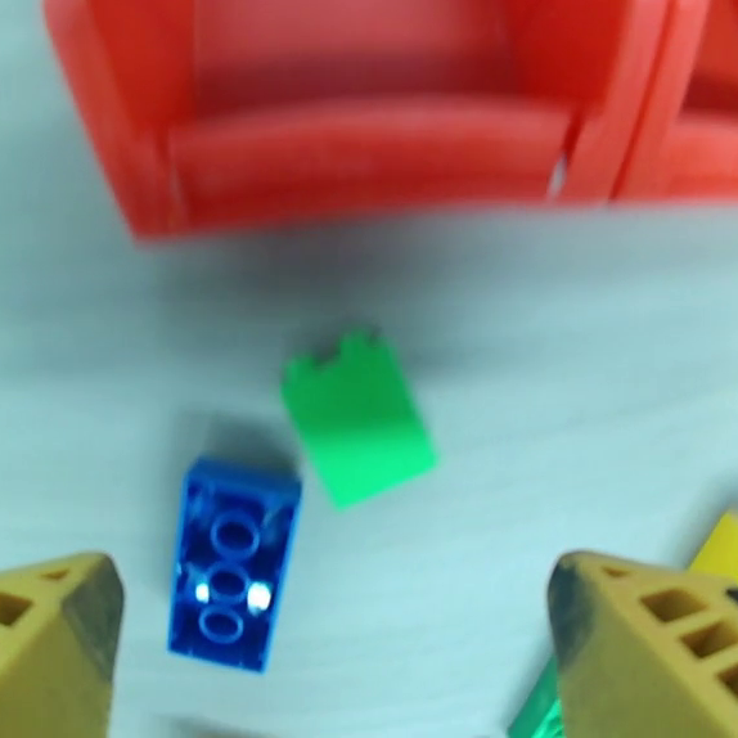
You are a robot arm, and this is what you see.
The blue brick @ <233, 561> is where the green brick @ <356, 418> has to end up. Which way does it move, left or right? Left
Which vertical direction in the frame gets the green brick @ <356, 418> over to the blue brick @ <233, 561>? Down
